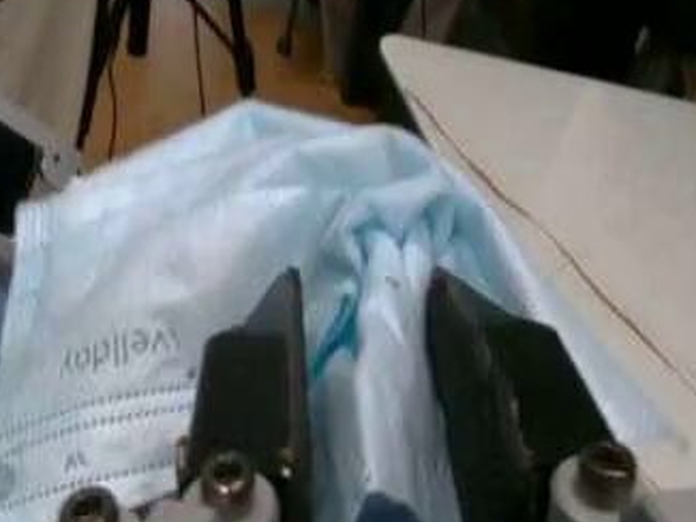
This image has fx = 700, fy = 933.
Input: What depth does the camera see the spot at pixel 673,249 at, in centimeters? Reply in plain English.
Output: The spot at pixel 673,249 appears at a camera distance of 45.5 centimeters.
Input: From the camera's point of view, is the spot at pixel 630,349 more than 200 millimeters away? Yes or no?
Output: yes
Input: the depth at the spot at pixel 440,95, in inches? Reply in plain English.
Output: From where the picture was taken, the spot at pixel 440,95 is about 20.8 inches away.
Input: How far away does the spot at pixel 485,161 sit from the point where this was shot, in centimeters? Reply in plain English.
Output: The spot at pixel 485,161 is at a depth of 47.0 centimeters.
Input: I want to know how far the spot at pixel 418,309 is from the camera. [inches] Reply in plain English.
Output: Seen from the camera, the spot at pixel 418,309 lies at a depth of 5.7 inches.
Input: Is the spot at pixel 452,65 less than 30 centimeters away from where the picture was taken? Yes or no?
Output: no
